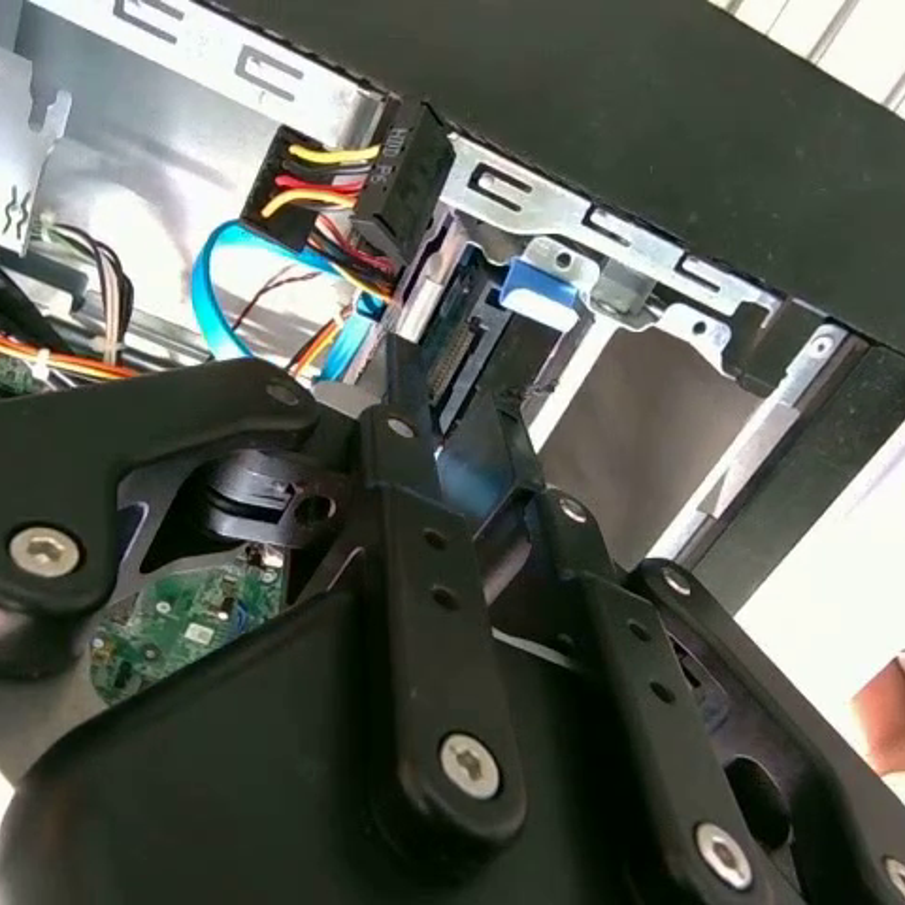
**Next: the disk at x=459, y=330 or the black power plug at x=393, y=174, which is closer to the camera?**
the black power plug

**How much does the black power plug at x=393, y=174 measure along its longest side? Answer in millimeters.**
approximately 25 mm

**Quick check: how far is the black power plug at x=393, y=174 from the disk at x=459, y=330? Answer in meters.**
approximately 0.06 m

